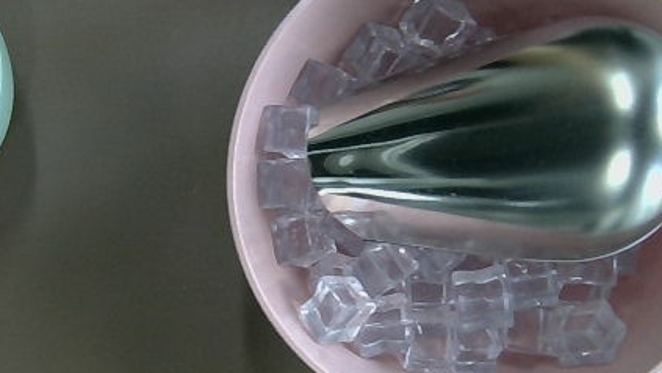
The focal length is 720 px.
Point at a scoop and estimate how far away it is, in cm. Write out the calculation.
Position in the image: (557, 141)
Edges: (512, 36), (578, 259)
Span in pixels = sqrt((578 - 512)**2 + (259 - 36)**2) = 233 px
Actual span ~ 9.1 cm
Distance = focal length * actual span / span in pixels = 720 * 9.1 / 233 = 28.1 cm
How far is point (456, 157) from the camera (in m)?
0.276
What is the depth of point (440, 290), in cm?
32.0
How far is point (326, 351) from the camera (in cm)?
30.3
